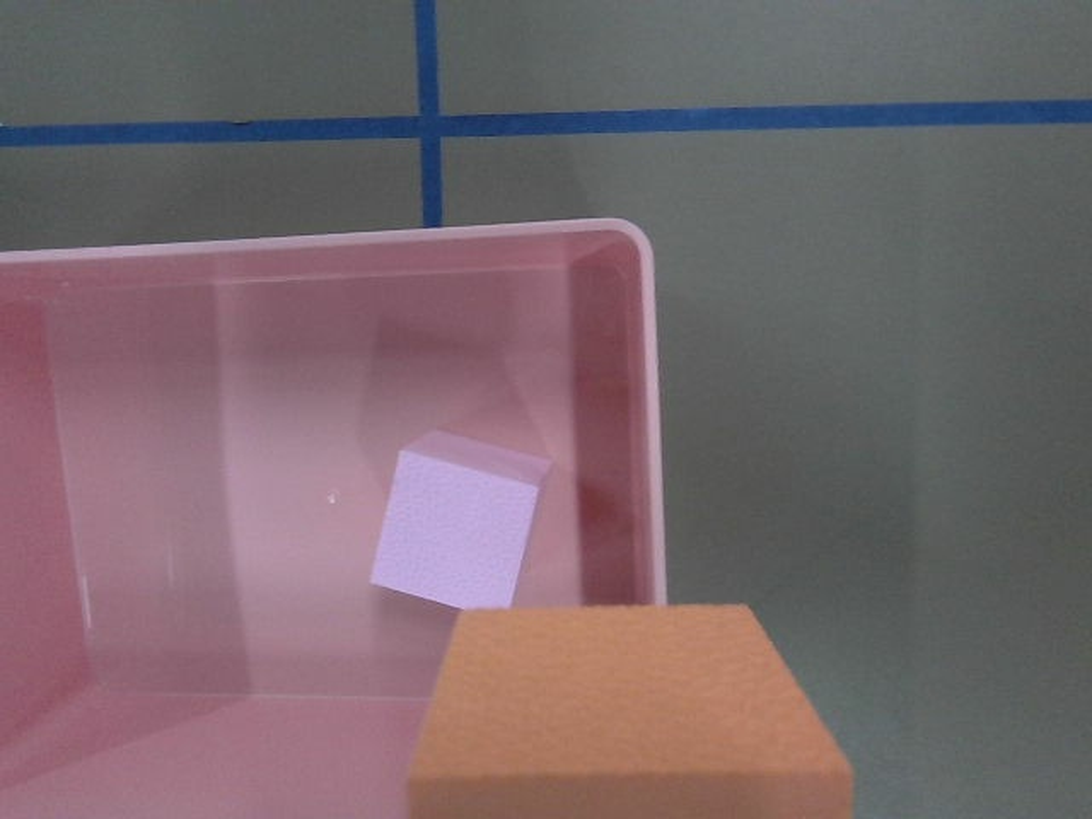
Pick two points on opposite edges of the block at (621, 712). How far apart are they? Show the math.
Physical size: about 4.8 cm
Edges: (429, 712), (814, 712)
Size in pixels = 814 - 429 = 385 px
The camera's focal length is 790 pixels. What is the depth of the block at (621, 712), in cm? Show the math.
Distance from the camera = focal length * physical size / size in pixels = 790 * 4.8 / 385 = 9.8 cm
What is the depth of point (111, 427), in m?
0.414
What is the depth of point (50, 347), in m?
0.411
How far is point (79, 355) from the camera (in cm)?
41.0
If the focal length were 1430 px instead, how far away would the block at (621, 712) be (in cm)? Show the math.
Distance from the camera = focal length * physical size / size in pixels = 1430 * 4.8 / 385 = 17.8 cm
